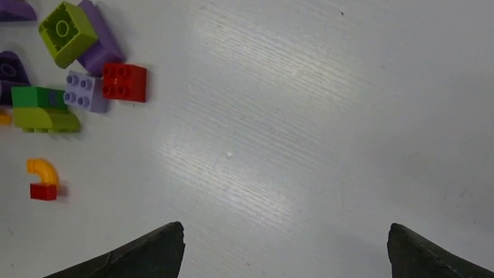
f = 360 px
The distance from the fingertips to the purple rounded brick seen at (104, 52) is two hundred seventy millimetres.
Measured sideways from the fingers, the position of the small green brick seen at (26, 95) is two hundred forty-nine millimetres to the left.
From the end effector fingertips to the green lego seen at (66, 32) it is two hundred eighty-three millimetres.
From the viewpoint of this photo, the small green brick seen at (26, 95) is three hundred thirty millimetres away.
